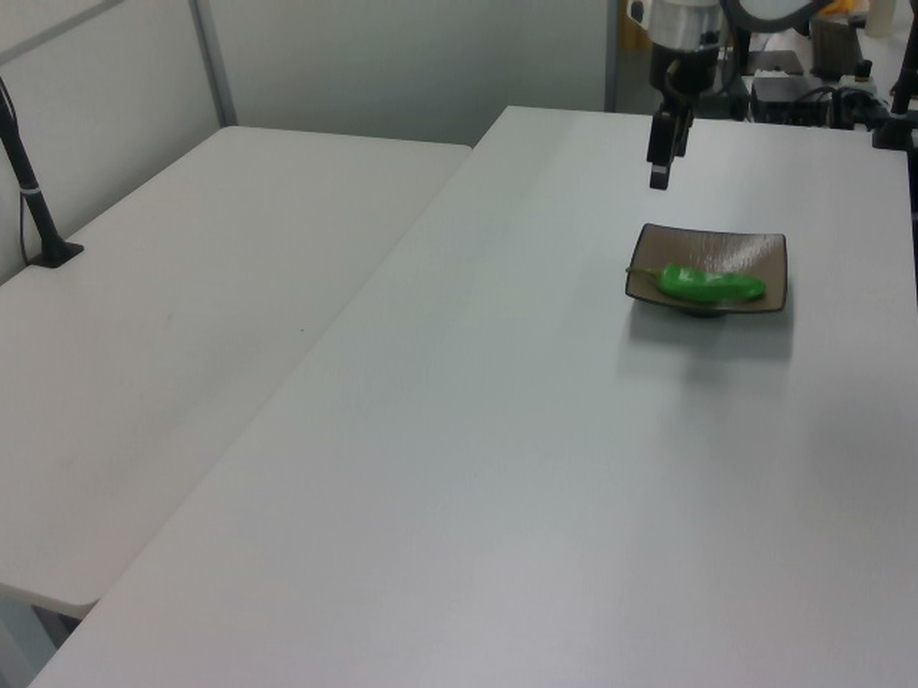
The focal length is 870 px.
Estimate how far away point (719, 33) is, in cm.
95.9
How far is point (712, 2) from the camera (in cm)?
93.1
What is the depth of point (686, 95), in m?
1.002
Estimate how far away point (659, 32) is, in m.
0.971
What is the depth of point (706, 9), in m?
0.934
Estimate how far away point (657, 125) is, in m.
1.001
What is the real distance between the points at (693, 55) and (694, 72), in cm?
2.4
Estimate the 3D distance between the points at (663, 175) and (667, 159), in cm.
3.6
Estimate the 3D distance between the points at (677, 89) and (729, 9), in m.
0.148
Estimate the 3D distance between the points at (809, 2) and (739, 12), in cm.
6.3
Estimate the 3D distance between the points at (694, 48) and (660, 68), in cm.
4.8
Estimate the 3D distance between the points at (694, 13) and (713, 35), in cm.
3.5
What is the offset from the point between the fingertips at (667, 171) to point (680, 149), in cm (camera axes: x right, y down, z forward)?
2.2, -3.2, 2.3
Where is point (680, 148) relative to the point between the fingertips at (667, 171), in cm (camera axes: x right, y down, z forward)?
2.2, -3.4, 2.2
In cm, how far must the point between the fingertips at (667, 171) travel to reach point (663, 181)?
5.8
